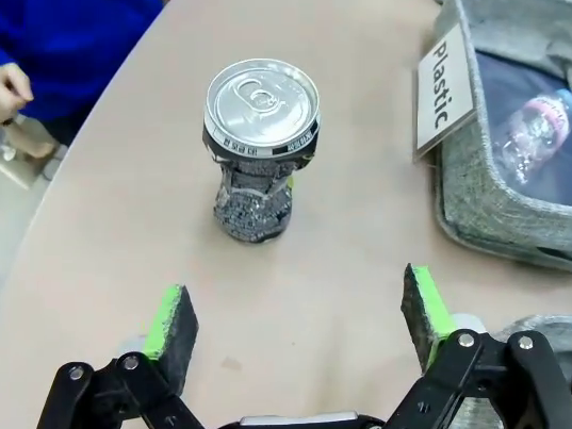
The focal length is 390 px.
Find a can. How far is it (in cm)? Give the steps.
Pixel: (261, 118)
Edge pixels: (205, 145), (313, 155)
Apparent size = sqrt((313 - 205)^2 + (155 - 145)^2) = 108 px
Physical size: about 5.1 cm
Depth = focal length * physical size / apparent size = 390 * 5.1 / 108 = 18.4 cm
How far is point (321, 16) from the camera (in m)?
0.411
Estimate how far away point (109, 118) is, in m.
0.322
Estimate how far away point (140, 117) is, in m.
0.325
